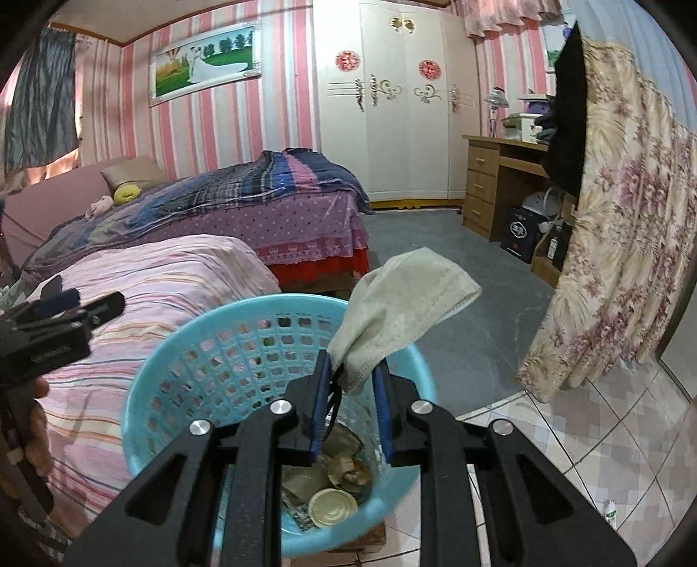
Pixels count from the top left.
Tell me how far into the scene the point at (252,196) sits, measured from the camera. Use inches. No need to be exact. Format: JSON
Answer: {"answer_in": 34}
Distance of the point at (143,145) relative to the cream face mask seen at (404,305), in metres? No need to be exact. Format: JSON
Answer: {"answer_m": 3.45}
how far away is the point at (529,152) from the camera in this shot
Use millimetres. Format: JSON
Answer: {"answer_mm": 1217}
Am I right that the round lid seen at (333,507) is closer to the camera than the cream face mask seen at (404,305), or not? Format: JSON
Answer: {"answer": false}
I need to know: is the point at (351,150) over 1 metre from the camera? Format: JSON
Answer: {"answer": true}
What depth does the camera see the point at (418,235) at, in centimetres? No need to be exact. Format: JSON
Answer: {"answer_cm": 180}
